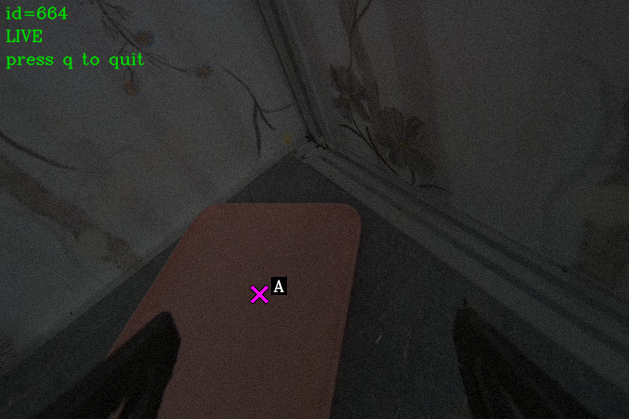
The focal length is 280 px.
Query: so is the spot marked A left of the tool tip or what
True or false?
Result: true
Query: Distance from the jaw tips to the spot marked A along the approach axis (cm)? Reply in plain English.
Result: Approximately 16.7 centimeters.
